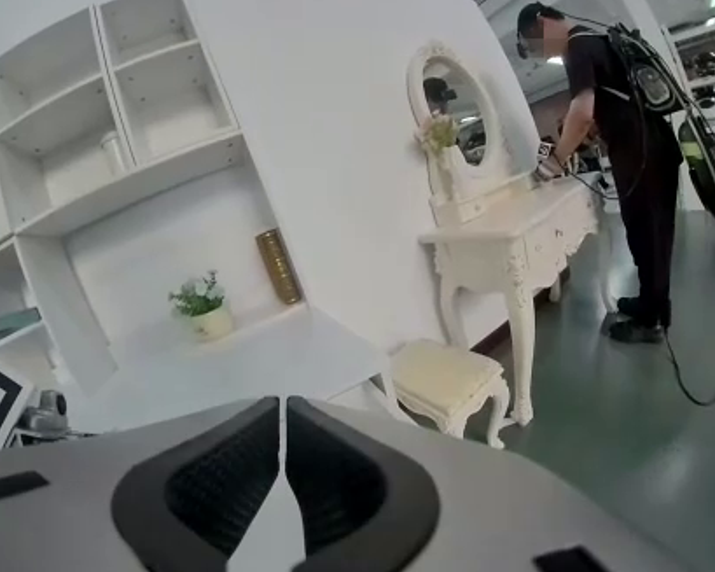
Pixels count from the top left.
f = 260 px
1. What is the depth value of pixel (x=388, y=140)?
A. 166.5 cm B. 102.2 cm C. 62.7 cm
B.
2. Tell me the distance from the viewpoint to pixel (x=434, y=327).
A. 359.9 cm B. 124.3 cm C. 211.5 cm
B.
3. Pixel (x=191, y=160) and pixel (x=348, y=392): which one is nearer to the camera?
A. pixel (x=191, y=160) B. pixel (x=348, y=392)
B.
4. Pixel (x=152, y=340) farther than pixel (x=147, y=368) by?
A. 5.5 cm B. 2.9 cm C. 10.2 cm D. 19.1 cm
C.
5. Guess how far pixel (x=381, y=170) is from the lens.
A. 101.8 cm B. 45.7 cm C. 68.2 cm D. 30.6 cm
A.
